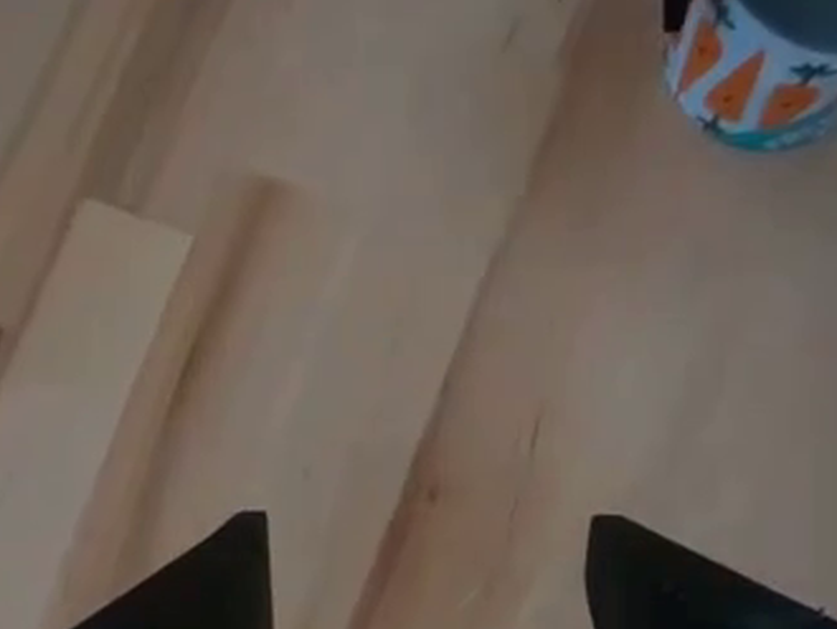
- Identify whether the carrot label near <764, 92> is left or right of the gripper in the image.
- Right.
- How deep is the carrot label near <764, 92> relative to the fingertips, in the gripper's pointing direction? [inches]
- 5 in.
